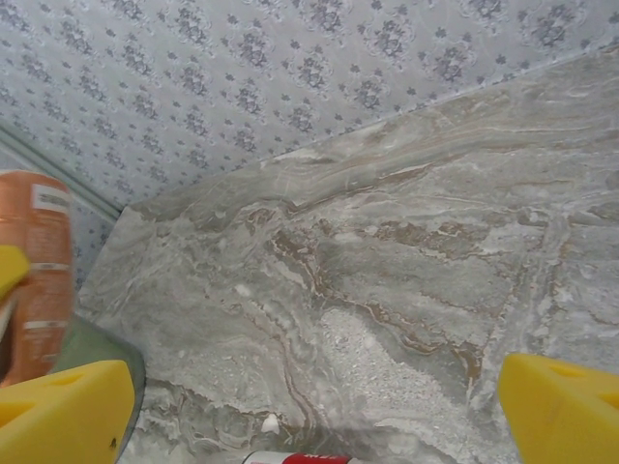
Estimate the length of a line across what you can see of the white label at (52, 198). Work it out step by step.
True span ≈ 2.2 cm
Opposite edges: (32, 195), (70, 202)
Apparent span = √((70 − 32)² + (202 − 195)²) = 39 px
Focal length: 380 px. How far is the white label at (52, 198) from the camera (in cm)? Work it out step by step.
Depth = focal length × true span / apparent span = 380 × 2.2 / 39 = 21.4 cm
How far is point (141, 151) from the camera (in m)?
0.724
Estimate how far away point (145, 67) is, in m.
0.567
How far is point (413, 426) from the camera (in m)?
0.306
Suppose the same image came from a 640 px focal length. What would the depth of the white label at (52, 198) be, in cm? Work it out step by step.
Depth = focal length × true span / apparent span = 640 × 2.2 / 39 = 36.1 cm
